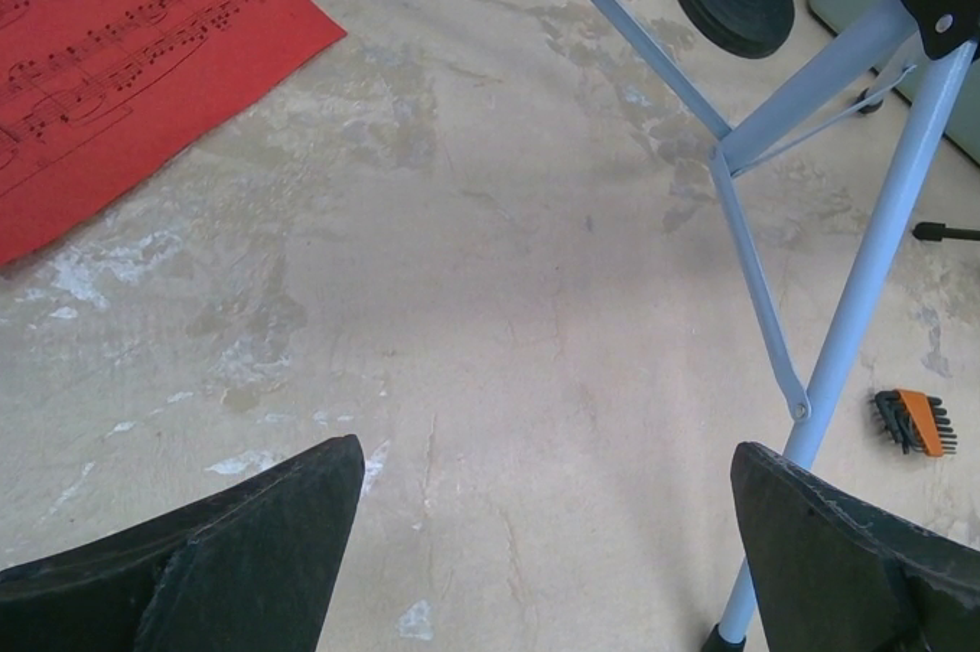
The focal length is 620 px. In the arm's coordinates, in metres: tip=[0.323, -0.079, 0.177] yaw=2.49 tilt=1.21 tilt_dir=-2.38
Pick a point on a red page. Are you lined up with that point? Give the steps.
Red page: pixel (98, 80)
Spot straight below the gripper: (420, 507)
Error right in the picture ≈ -0.165 m
Error up in the picture ≈ 0.181 m
Picture right, in the arm's axes = (cos(yaw), sin(yaw)) = (cos(2.49), sin(2.49)) = (-0.795, 0.606)
Picture up, in the arm's axes = (-sin(yaw), cos(yaw)) = (-0.606, -0.795)
Move = error right × picture right + error up × picture up = -0.165 × (-0.795, 0.606) + 0.181 × (-0.606, -0.795) = (0.021, -0.244) m
New position = tip + move = (0.323, -0.079) + (0.021, -0.244) = (0.344, -0.323) m
Length of the move = √(0.021² + (-0.244)²) = 0.245 m
Lined up (within 0.02 m)? 0.245 ≥ 0.02, so no
